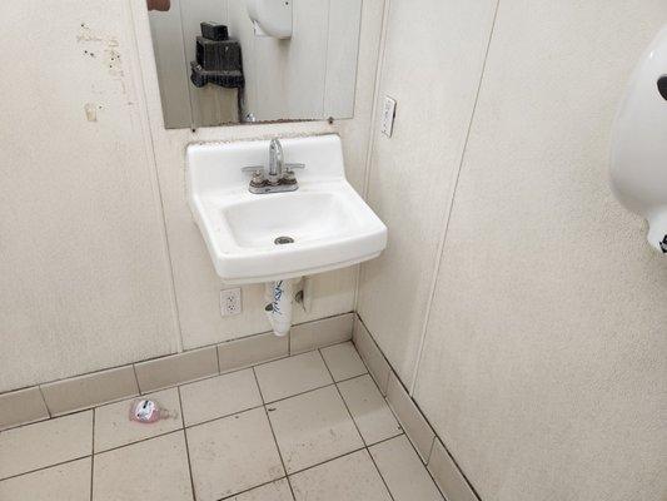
Q: So how far away from us is the white floor tile at 313,428 in this picture, in feet?
A: 6.1 feet
Q: From this photo, how wide is the white floor tile at 313,428, in feet?
A: 0.8 feet
Q: Tell me how wide the sink basin is. I need it in feet.
A: 1.8 feet
Q: Can you tell how far the drain pipe under sink is from the camera, in feet?
A: 5.8 feet
Q: Along whichever side is longest, how long is the white electrical outlet plate at 388,115, in feet?
A: 0.4 feet
